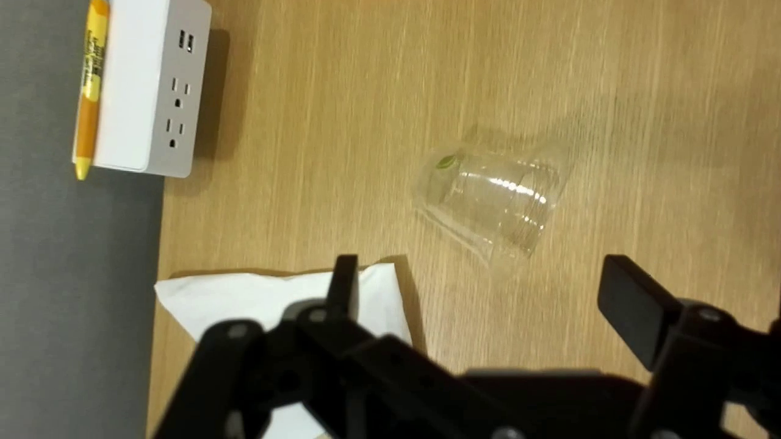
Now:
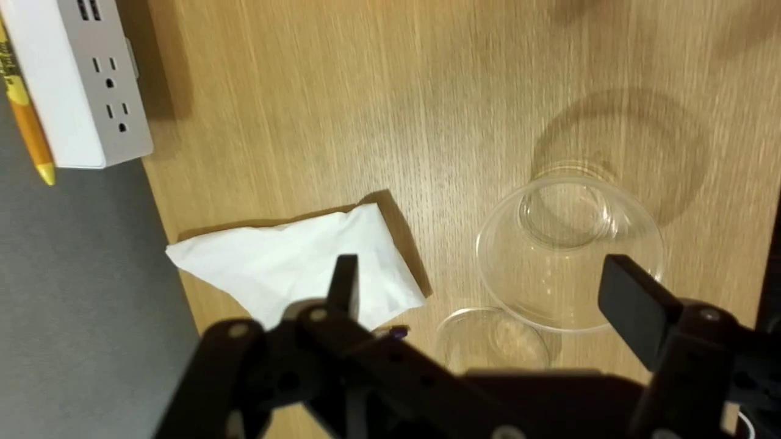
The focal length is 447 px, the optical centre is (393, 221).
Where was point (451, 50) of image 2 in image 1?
[489, 137]
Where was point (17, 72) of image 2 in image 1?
[100, 73]
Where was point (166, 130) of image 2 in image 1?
[200, 168]
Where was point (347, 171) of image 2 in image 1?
[369, 232]
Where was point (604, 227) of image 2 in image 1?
hidden
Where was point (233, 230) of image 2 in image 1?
[234, 274]
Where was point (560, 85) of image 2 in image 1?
[582, 180]
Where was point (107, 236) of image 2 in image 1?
[90, 267]
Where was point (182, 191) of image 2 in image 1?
[193, 229]
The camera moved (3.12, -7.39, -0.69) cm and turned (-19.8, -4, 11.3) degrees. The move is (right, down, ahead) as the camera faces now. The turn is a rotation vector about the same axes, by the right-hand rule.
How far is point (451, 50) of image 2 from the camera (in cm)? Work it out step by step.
Same point in image 1: (489, 137)
Lens distortion: small
Without the rotation = (489, 137) rotated by (19.8, 4, -11.3) degrees = (501, -69)
Shift in y = -69 - 50 = -119 px
Pixels from centre = -69 - 221 = -290 px
Depth = (focal length * move down - pixels from centre * move ahead) / shift = (447 * (-7.39) - (-290) * (-0.69)) / (-119) = (-3303.33 - 200.1) / (-119) = -3503.43 / (-119) = 29.4 cm
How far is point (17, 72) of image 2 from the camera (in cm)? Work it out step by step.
Same point in image 1: (100, 73)
Lens distortion: small
Without the rotation = (100, 73) rotated by (19.8, 4, -11.3) degrees = (57, -44)
Shift in y = -44 - 72 = -116 px
Pixels from centre = -44 - 221 = -265 px
Depth = (focal length * move down - pixels from centre * move ahead) / shift = (447 * (-7.39) - (-265) * (-0.69)) / (-116) = (-3303.33 - 182.85) / (-116) = -3486.18 / (-116) = 30.1 cm
